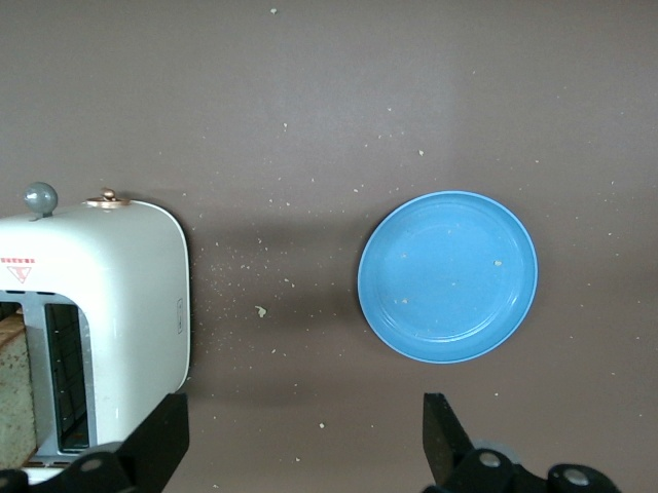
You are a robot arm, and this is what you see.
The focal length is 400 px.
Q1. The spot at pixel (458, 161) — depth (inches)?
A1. 17.1 in.

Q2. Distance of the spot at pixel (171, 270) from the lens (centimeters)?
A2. 39.6 cm.

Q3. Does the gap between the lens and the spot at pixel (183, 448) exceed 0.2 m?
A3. No.

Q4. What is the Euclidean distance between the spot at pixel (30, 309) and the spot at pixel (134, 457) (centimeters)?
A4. 25.0 cm.

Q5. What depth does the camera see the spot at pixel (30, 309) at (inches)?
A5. 11.7 in.

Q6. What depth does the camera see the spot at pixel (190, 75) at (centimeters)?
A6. 41.0 cm.

